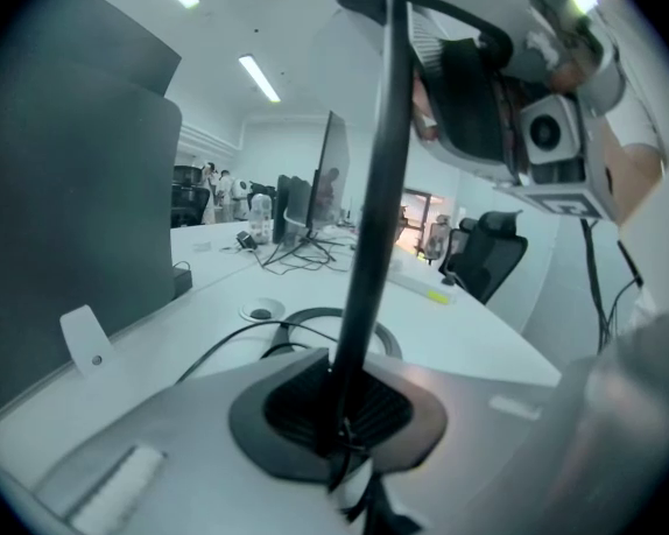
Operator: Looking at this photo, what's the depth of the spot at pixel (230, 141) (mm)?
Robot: Roughly 2982mm.
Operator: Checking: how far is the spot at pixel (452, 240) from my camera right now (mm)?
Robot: It's 1862mm away.
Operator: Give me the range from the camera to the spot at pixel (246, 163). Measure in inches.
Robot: Depth: 133.2in.
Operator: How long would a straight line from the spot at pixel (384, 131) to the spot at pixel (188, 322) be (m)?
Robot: I'd say 0.267m.
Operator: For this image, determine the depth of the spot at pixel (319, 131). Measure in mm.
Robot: Looks like 3203mm.
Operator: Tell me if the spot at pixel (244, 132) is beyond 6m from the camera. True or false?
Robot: False.
